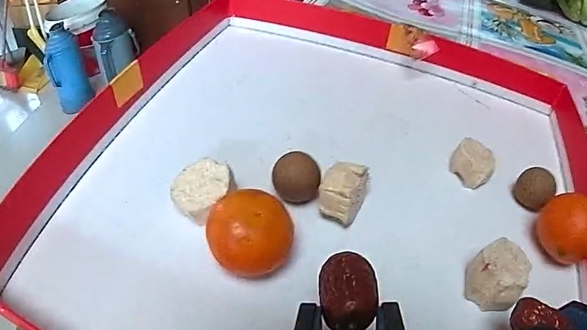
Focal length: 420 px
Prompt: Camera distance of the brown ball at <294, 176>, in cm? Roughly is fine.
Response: 17

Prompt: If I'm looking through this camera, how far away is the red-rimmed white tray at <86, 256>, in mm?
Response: 154

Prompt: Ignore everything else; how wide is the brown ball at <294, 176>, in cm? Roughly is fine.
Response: 2

